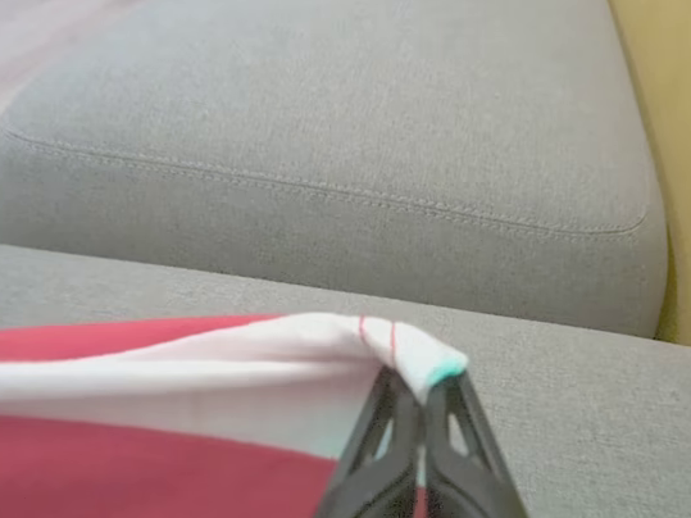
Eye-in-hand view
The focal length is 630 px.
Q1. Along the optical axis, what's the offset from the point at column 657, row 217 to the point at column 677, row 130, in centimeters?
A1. Relative to the point at column 657, row 217, the point at column 677, row 130 is further back by 8.1 cm.

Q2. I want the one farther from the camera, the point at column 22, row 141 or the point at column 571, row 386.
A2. Given the point at column 22, row 141 and the point at column 571, row 386, the farther one from the lens is the point at column 22, row 141.

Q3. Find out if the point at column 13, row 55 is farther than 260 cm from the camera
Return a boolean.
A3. False

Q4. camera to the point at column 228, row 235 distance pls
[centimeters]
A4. The camera sees the point at column 228, row 235 at a depth of 48.8 cm.

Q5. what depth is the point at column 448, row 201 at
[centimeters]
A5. The point at column 448, row 201 appears at a camera distance of 46.1 cm.

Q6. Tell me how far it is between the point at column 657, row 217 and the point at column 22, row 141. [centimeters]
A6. The 3D distance between the point at column 657, row 217 and the point at column 22, row 141 comes to 49.3 cm.

